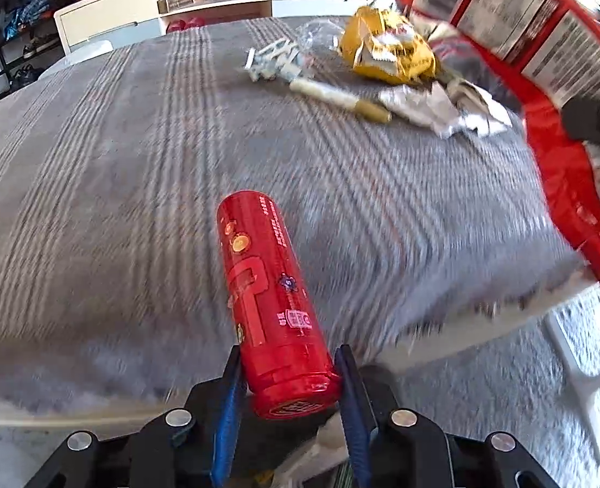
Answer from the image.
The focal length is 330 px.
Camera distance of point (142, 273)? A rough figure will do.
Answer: 16 centimeters
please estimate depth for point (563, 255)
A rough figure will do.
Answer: 23 centimeters
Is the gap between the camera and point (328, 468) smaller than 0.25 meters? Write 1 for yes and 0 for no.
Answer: 0
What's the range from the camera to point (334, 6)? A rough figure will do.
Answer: 128 centimeters
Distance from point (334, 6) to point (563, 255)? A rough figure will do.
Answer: 154 centimeters
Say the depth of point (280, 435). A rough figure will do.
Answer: 39 centimeters
